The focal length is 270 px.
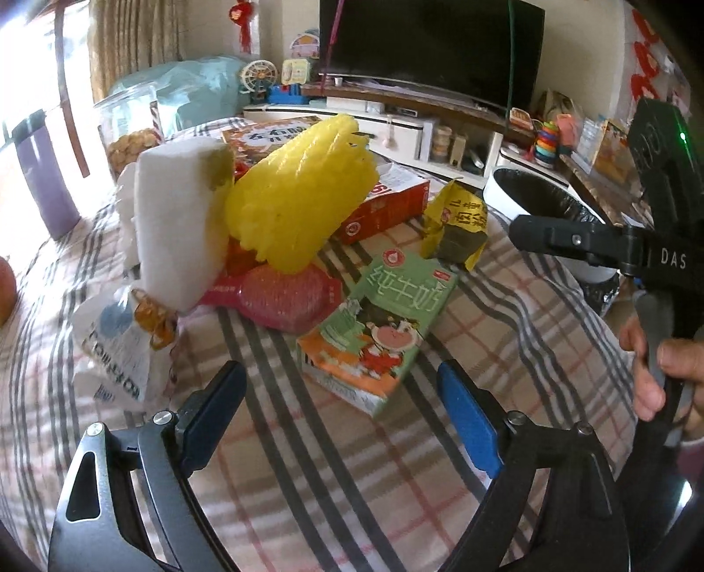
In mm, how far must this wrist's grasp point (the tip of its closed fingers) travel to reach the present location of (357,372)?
25

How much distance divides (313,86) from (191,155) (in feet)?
5.146

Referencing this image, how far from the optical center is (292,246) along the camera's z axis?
11.7cm

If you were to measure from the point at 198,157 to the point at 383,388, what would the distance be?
119mm

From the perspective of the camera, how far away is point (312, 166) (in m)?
0.098

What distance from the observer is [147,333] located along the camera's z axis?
10.8 centimetres

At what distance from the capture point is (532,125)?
2.886 ft

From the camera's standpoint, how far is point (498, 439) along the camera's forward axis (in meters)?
0.059

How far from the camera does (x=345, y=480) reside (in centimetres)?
10.2

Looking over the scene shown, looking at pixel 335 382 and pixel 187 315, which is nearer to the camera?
pixel 335 382

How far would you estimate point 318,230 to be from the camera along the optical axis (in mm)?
118

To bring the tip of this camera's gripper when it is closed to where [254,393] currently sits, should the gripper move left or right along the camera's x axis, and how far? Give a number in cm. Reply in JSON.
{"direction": "left", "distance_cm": 4.3}

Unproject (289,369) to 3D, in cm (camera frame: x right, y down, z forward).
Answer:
(-2.6, 4.2, 13.7)

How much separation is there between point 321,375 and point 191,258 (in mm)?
81

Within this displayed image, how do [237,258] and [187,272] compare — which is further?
[237,258]

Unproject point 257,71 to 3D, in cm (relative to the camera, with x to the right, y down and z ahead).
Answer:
(-52.2, -140.7, 126.3)

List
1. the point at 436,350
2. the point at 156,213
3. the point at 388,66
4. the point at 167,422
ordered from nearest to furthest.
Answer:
the point at 167,422
the point at 156,213
the point at 436,350
the point at 388,66

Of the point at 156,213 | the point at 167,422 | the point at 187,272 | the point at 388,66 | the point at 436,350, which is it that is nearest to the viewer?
the point at 167,422

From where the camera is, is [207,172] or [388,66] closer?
[207,172]

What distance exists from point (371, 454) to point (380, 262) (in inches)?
3.93

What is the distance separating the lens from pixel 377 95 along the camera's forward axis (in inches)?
43.43

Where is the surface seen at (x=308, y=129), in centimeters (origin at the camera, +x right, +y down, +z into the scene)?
(-1.3, -7.2, 10.7)

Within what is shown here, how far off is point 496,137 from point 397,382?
1.419 meters

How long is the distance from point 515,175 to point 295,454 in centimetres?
39.9

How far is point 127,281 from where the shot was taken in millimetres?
169

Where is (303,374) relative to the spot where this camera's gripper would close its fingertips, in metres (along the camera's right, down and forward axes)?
(-0.018, 0.009, 0.006)

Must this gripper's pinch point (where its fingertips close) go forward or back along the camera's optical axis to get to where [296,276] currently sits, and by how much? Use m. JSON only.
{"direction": "forward", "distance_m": 0.023}
